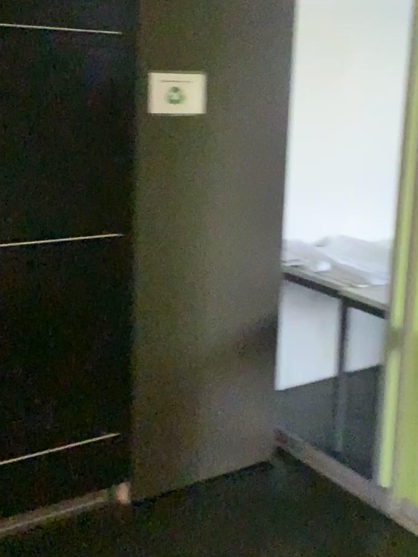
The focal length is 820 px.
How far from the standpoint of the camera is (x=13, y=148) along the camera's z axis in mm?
2547

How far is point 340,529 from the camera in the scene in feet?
9.72

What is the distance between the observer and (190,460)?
3.27 meters

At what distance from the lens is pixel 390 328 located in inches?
115

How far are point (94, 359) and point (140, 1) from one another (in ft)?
4.04

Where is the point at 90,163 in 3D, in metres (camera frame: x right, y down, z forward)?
(-0.39, -0.38, 2.71)

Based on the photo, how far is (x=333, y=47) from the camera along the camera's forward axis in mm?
3966

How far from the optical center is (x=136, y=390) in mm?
3031

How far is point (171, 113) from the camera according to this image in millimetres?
2832

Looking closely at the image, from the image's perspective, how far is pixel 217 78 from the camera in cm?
290

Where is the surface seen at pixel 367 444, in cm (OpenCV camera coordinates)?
(72, 75, 371)

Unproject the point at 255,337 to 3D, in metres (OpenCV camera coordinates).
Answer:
(0.19, 0.24, 3.33)

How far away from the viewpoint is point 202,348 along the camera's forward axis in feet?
10.4

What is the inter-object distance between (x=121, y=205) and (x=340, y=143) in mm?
1709
